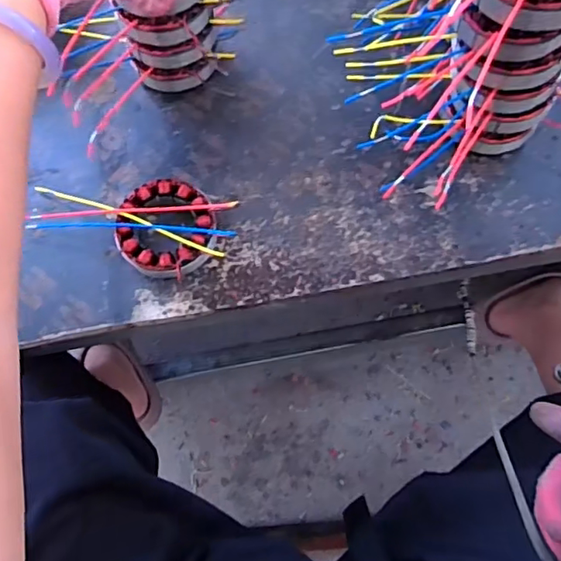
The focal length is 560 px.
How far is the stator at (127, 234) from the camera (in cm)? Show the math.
Endpoints: (36, 186), (222, 257)
True size ≈ 18.1 cm
Size in the image = sqrt((222 - 36)^2 + (257 - 186)^2) = 199 px
Distance = focal length * true size / size in the image = 560 * 18.1 / 199 = 50.9 cm
